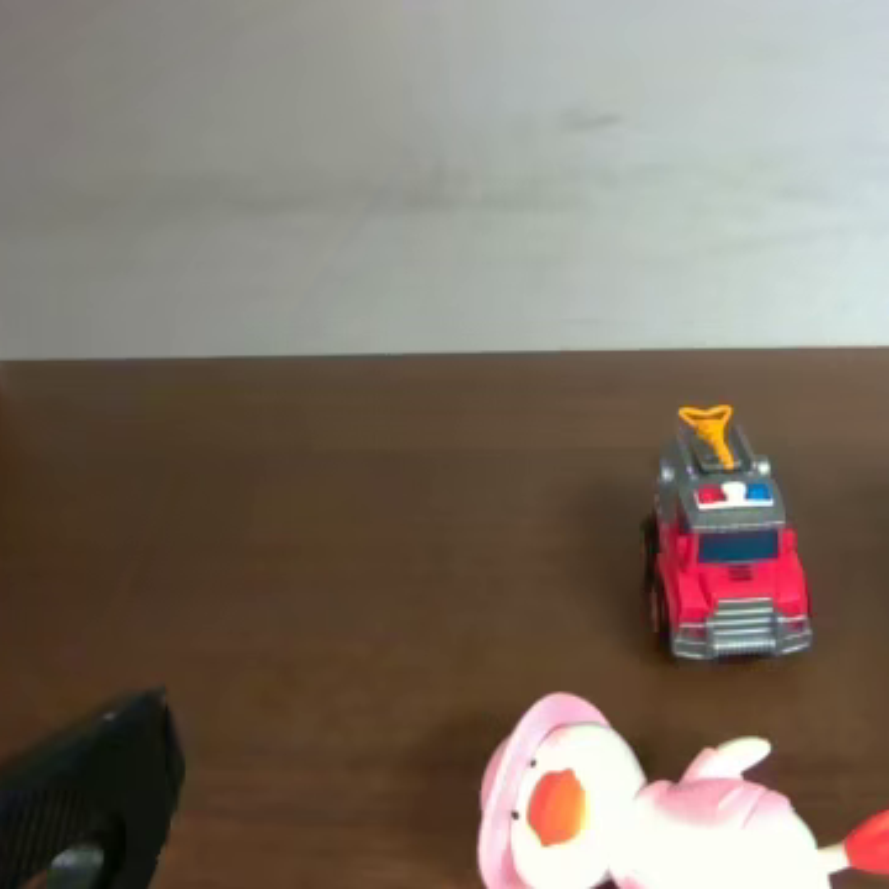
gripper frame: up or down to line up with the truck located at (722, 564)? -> down
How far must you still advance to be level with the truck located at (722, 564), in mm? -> 204 mm
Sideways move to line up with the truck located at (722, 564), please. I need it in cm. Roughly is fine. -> right 7 cm
